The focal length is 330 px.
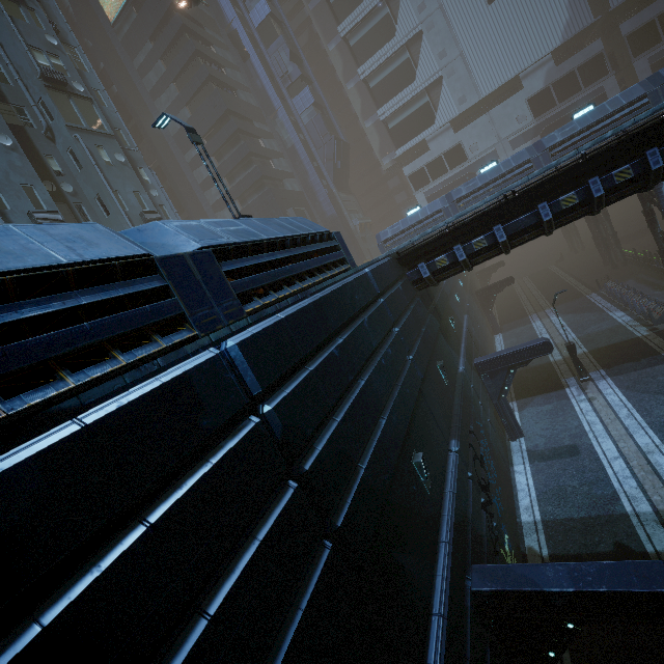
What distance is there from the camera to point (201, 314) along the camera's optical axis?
443 cm

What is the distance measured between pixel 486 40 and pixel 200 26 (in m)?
34.5

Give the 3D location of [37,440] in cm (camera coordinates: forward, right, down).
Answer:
(234, -208, 77)

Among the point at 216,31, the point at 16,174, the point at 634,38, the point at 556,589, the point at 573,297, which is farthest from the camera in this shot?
the point at 216,31

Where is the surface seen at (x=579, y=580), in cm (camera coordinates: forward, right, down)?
(621, 463, 465)

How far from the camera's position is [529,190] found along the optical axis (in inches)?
398

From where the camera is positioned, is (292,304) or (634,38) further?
(634,38)

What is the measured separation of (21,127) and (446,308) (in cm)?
2578

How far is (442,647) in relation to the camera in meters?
5.45

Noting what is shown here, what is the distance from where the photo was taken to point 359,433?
5742 mm

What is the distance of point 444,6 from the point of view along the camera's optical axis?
133ft

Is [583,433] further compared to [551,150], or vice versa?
[551,150]

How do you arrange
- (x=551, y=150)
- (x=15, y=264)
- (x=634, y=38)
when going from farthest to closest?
1. (x=634, y=38)
2. (x=551, y=150)
3. (x=15, y=264)

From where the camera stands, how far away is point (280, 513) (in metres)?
3.75

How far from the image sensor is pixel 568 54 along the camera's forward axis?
3981 cm

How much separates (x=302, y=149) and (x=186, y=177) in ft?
50.8

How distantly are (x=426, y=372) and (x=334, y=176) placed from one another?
141ft

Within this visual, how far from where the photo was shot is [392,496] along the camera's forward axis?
629cm

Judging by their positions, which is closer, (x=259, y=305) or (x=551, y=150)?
(x=259, y=305)

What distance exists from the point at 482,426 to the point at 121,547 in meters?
14.0

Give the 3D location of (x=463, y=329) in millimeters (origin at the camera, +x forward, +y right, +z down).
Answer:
(20391, 8061, -159)

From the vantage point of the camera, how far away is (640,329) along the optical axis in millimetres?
22016

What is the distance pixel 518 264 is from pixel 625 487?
56059 mm
